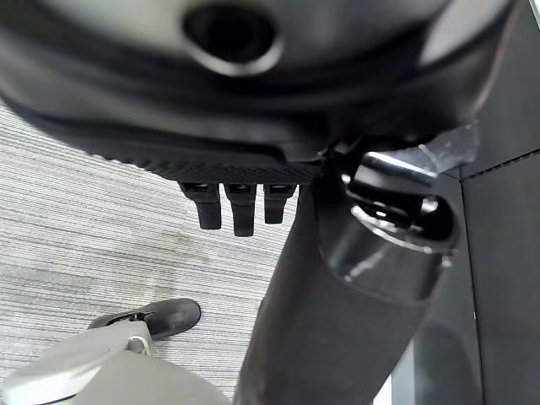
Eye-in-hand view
Prompt: From the camera's viewpoint, is pixel (x=63, y=207) closer in than pixel (x=250, y=381)?
(a) No
(b) Yes
Response: (a)

Prompt: Depth estimate for pixel (x=127, y=353), please.
(a) 125 mm
(b) 220 mm
(c) 390 mm
Response: (b)

Prompt: Is pixel (x=160, y=367) nearer than 79 mm to the camera or not?
(a) Yes
(b) No
Response: (b)

Prompt: Find the distance between pixel (x=191, y=210) and the camera.
(a) 1380 mm
(b) 291 mm
(c) 634 mm
(d) 3006 mm
Response: (c)

Prompt: Which is closer to the camera if you compare pixel (x=319, y=376) and pixel (x=232, y=361)?
(a) pixel (x=319, y=376)
(b) pixel (x=232, y=361)
Response: (a)

Prompt: Judging from the image, how far is pixel (x=127, y=353) from pixel (x=319, y=376)?
(a) 566 mm
(b) 214 mm
(c) 348 mm
Response: (b)

